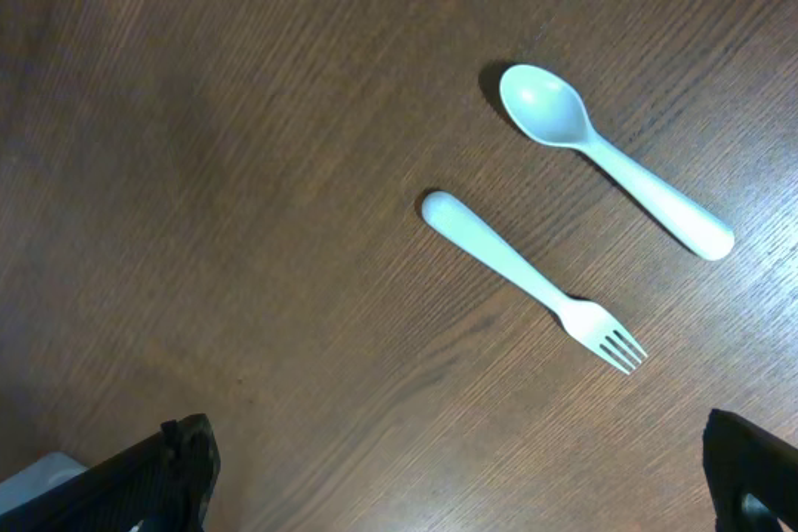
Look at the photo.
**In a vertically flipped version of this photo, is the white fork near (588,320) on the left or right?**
right

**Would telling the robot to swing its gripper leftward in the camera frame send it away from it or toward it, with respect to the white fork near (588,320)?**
away from it

